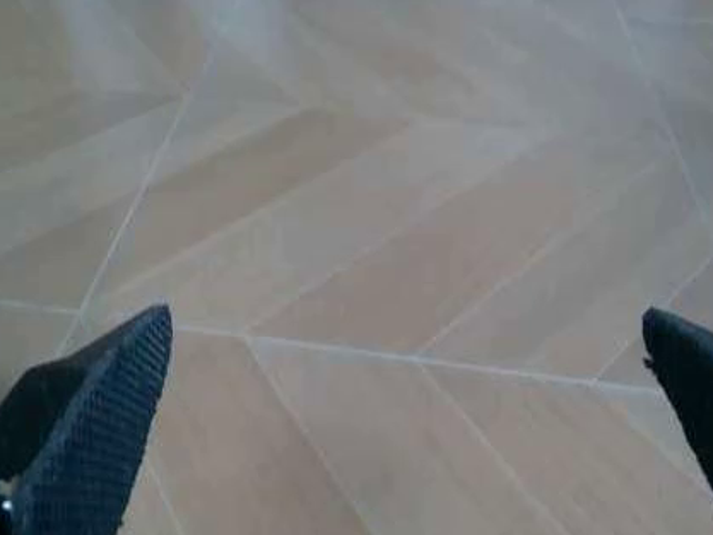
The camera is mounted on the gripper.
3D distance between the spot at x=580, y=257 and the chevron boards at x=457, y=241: 0.162 m
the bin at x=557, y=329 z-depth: no bin visible
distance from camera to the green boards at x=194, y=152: green boards not visible
